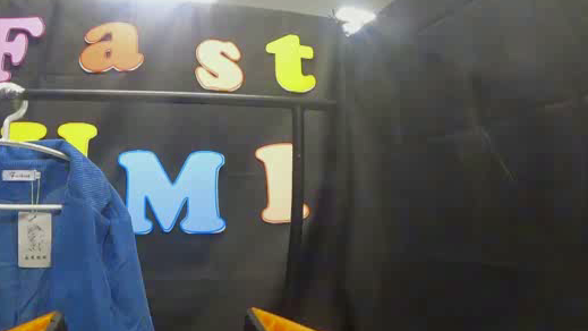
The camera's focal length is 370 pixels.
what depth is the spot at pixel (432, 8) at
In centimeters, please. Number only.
102.3
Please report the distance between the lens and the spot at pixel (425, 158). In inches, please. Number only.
40.9
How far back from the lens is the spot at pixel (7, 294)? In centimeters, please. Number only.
35.8
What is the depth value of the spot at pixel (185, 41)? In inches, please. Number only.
48.0
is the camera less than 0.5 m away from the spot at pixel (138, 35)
No.
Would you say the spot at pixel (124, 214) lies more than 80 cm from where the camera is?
No.
